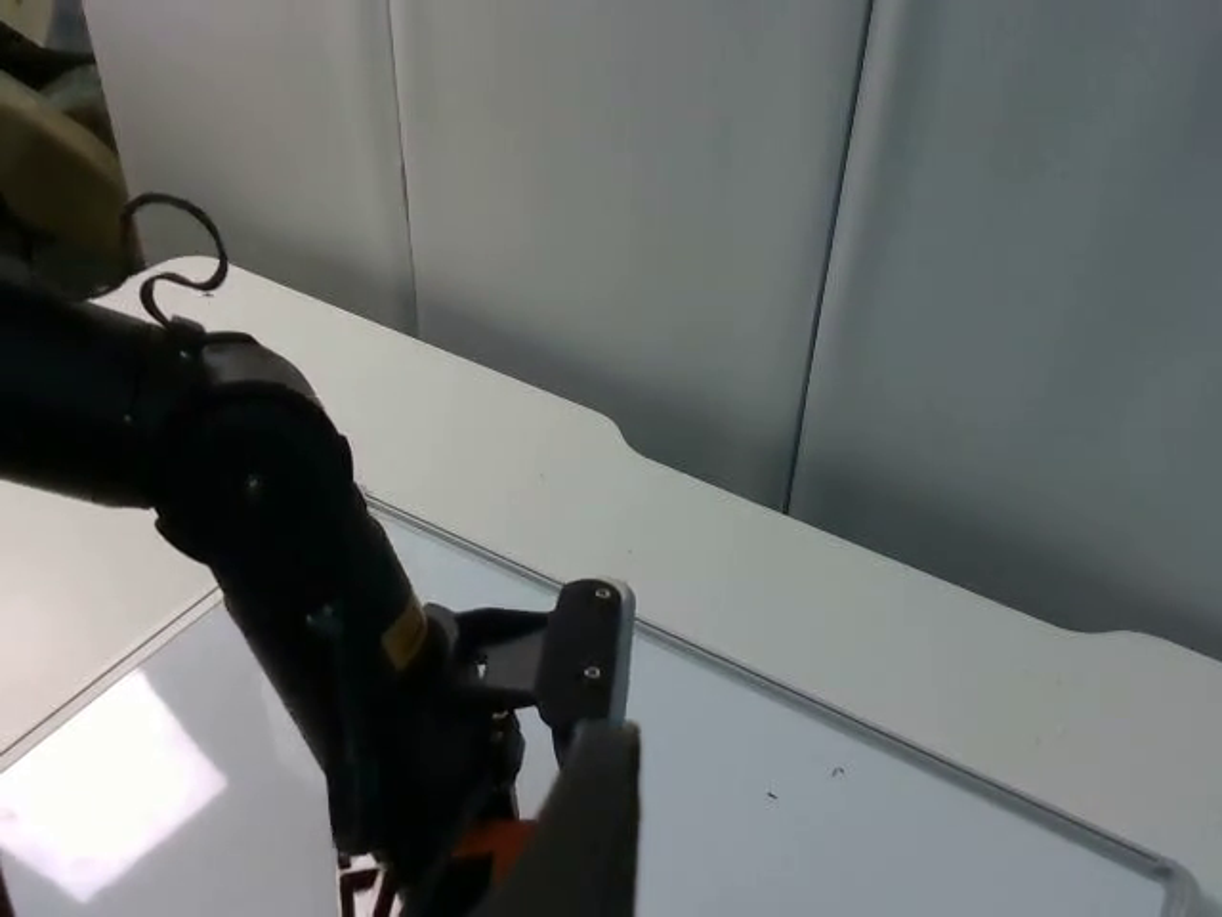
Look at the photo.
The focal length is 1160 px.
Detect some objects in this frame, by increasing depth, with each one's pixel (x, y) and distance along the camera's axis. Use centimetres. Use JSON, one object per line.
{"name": "whiteboard", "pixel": [188, 782], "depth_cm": 64.2}
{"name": "grey partition panel", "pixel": [1014, 394], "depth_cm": 77.2}
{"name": "grey partition panel", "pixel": [621, 209], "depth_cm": 87.2}
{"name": "grey partition panel", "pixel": [277, 119], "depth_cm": 103.7}

